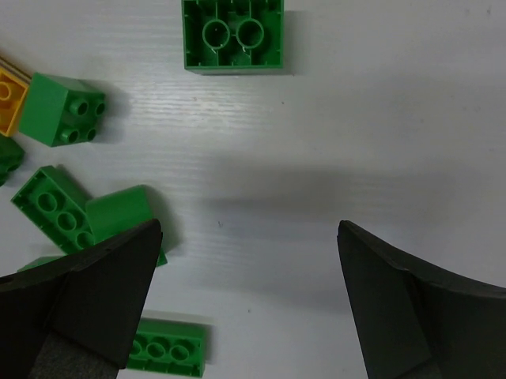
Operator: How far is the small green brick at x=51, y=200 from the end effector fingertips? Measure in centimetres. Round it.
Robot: 13 centimeters.
